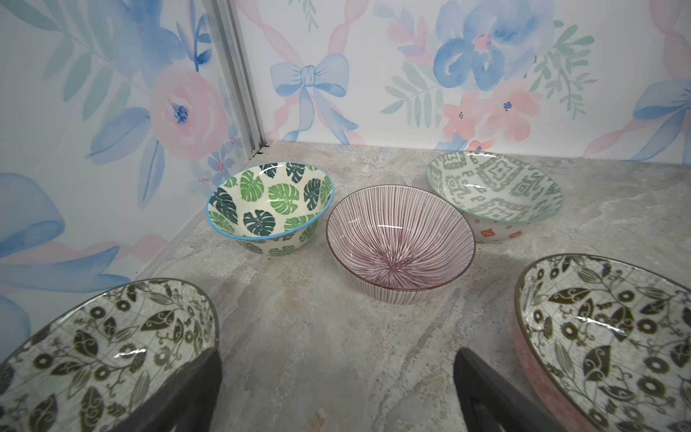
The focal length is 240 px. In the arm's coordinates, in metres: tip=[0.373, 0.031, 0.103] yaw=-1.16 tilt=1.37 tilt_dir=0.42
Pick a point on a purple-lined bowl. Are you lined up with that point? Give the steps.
Purple-lined bowl: pixel (400, 239)
Where the gripper would land if it went straight down: (345, 431)
Error right in the image ≈ 0.057 m
Error up in the image ≈ 0.131 m
Image right, in the arm's axes = (cos(yaw), sin(yaw)) = (cos(-1.16), sin(-1.16)) = (0.399, -0.917)
Image up, in the arm's axes = (-sin(yaw), cos(yaw)) = (0.917, 0.399)
Move = error right × image right + error up × image up = 0.057 × (0.399, -0.917) + 0.131 × (0.917, 0.399) = (0.143, 0.000) m
New position = tip + move = (0.373, 0.031) + (0.143, 0.000) = (0.516, 0.031) m
Length of the move = √(0.143² + 0.000²) = 0.143 m
Lined up (within 0.02 m)? 0.143 ≥ 0.02, so no
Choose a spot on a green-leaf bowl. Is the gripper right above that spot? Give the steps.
Green-leaf bowl: pixel (269, 205)
Where the gripper would land if it went straight down: (345, 431)
Error right in the image ≈ -0.085 m
Error up in the image ≈ 0.195 m
Image right, in the arm's axes = (cos(yaw), sin(yaw)) = (cos(-1.16), sin(-1.16)) = (0.399, -0.917)
Image up, in the arm's axes = (-sin(yaw), cos(yaw)) = (0.917, 0.399)
Move = error right × image right + error up × image up = -0.085 × (0.399, -0.917) + 0.195 × (0.917, 0.399) = (0.145, 0.156) m
New position = tip + move = (0.373, 0.031) + (0.145, 0.156) = (0.518, 0.187) m
Length of the move = √(0.145² + 0.156²) = 0.213 m
Lined up (within 0.02 m)? 0.213 ≥ 0.02, so no
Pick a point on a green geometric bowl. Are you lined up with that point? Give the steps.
Green geometric bowl: pixel (493, 191)
Where the gripper would land if it went straight down: (345, 431)
Error right in the image ≈ 0.178 m
Error up in the image ≈ 0.195 m
Image right, in the arm's axes = (cos(yaw), sin(yaw)) = (cos(-1.16), sin(-1.16)) = (0.399, -0.917)
Image up, in the arm's axes = (-sin(yaw), cos(yaw)) = (0.917, 0.399)
Move = error right × image right + error up × image up = 0.178 × (0.399, -0.917) + 0.195 × (0.917, 0.399) = (0.250, -0.085) m
New position = tip + move = (0.373, 0.031) + (0.250, -0.085) = (0.623, -0.054) m
Length of the move = √(0.250² + (-0.085)²) = 0.264 m
Lined up (within 0.02 m)? 0.264 ≥ 0.02, so no
